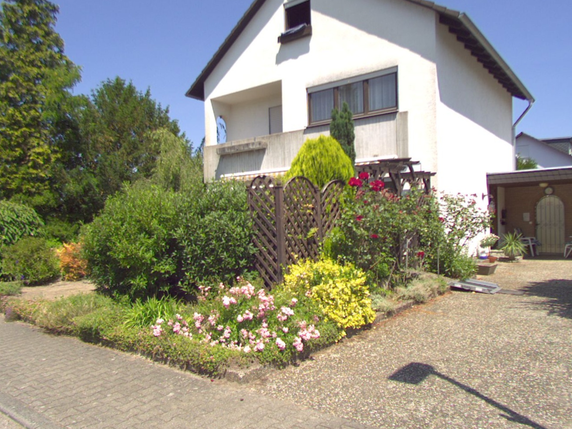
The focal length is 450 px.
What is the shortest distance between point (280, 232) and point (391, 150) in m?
6.21

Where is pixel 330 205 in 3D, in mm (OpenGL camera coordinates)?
(682, 134, -6939)

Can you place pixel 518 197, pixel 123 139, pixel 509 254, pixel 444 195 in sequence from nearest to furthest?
pixel 444 195
pixel 509 254
pixel 518 197
pixel 123 139

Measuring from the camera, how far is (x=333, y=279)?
17.8 ft

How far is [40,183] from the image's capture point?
17.0m

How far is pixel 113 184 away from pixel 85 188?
3.28 ft

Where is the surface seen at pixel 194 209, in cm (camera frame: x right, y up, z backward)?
(-134, 7, -653)

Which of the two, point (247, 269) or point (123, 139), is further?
point (123, 139)

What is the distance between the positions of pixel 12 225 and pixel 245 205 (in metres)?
7.37

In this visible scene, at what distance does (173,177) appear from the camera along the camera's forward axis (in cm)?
1600

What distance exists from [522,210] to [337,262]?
13.0m

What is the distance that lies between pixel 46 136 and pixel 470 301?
1622cm

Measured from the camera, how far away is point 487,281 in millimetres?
10030

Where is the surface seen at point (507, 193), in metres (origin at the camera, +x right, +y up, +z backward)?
(8.02, 0.74, -16.58)

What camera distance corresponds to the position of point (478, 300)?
7595 mm

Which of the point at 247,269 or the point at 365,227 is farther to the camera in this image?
the point at 365,227

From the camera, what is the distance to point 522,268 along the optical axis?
12.2 metres

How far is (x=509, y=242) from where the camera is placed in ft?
45.2

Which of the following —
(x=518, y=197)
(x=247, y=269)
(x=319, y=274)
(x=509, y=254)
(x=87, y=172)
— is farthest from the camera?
(x=87, y=172)

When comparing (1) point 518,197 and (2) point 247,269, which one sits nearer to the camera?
(2) point 247,269

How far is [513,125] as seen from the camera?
58.5 feet

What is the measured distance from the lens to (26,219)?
1097 cm

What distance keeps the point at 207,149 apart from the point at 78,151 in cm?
661
